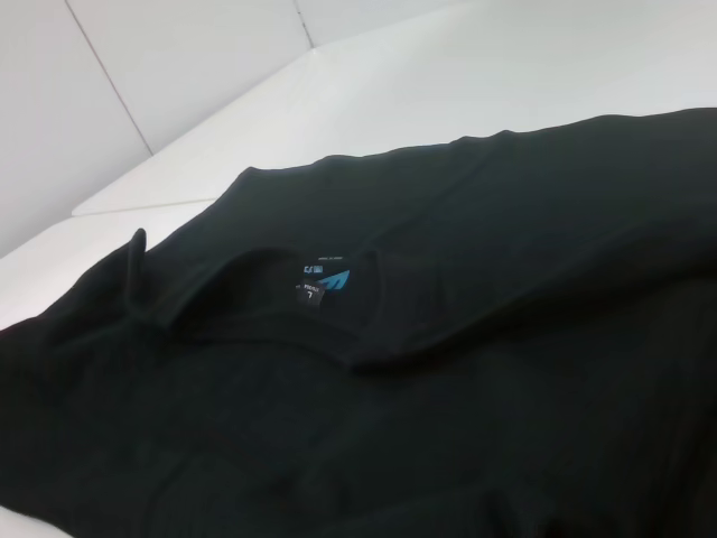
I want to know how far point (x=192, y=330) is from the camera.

42.3 cm.

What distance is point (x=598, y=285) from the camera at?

31.8 cm.

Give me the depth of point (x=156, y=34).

102.9 cm.

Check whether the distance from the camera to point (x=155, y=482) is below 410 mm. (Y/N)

Y.

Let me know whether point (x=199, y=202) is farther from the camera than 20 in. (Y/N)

Y.

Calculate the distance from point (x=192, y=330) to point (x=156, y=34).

75.2 cm.

